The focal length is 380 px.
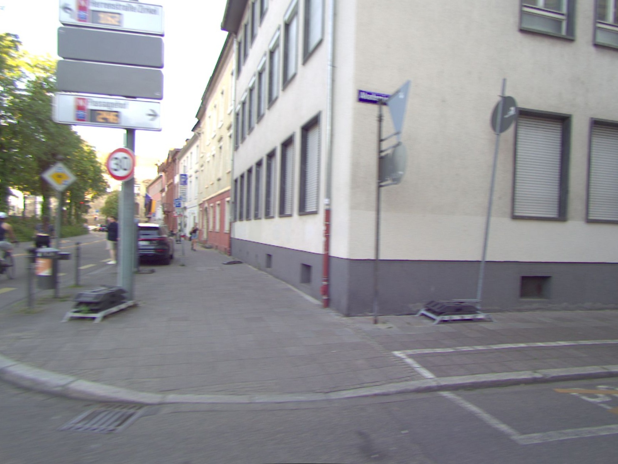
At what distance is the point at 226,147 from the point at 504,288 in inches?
699

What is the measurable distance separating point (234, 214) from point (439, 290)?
14.0 meters

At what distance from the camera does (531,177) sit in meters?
7.68

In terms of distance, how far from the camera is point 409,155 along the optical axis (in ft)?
22.1

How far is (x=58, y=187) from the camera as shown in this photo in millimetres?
7417

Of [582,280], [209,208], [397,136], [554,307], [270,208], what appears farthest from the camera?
[209,208]

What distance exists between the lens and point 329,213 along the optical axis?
723cm

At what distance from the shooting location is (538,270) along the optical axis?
7816 millimetres

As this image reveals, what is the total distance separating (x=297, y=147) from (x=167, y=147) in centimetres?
5365

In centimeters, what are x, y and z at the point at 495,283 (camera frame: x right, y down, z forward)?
(358, 95, 730)

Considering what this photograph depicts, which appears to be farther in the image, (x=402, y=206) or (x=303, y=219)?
(x=303, y=219)

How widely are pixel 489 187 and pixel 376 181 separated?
2.46 metres

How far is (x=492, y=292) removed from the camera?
7.29m

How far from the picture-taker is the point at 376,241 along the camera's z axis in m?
6.48

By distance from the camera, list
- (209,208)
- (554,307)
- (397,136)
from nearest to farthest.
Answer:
(397,136) → (554,307) → (209,208)

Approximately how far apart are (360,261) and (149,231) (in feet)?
34.8

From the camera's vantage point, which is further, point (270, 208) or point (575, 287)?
point (270, 208)

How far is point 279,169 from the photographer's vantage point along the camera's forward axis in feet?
35.5

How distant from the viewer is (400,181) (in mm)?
6709

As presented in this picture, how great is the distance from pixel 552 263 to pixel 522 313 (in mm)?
1551

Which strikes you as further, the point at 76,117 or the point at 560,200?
the point at 560,200

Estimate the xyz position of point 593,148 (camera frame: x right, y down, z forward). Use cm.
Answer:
(602, -170, 807)

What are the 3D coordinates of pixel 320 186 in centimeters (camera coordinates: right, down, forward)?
(24, -89, 774)
